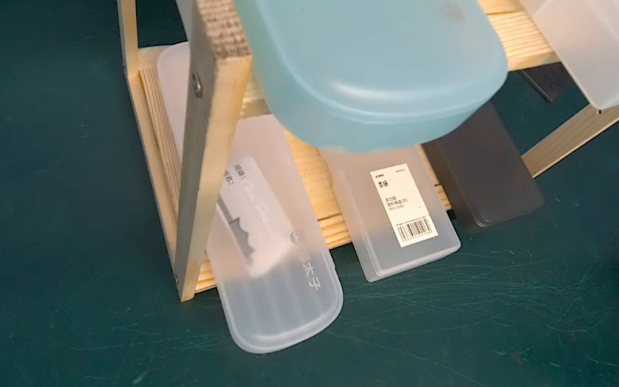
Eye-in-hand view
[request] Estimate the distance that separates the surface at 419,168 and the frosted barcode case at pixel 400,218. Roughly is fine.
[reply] Estimated: 4 cm.
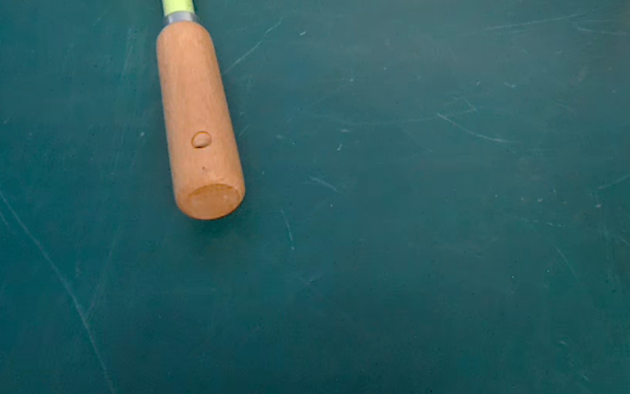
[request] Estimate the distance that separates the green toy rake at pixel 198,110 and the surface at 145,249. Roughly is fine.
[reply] Estimated: 5 cm.
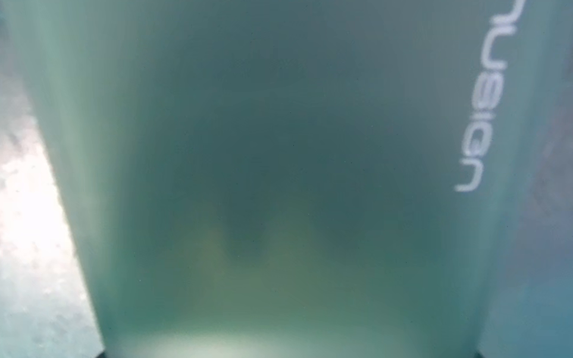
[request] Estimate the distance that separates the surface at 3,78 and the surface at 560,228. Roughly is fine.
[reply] Estimated: 12 cm.
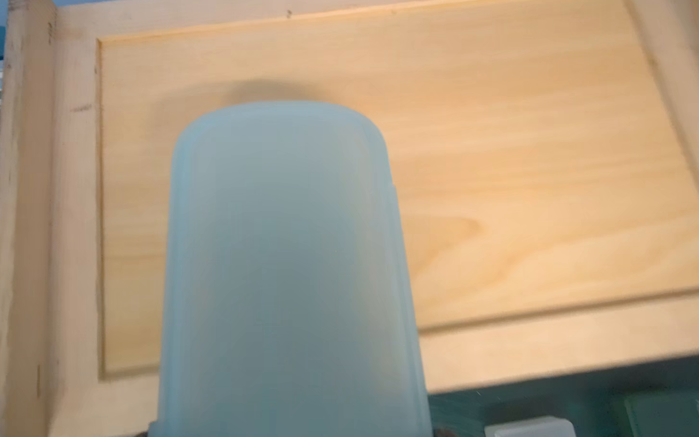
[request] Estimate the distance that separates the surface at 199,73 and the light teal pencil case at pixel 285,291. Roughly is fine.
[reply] Estimated: 12 cm.
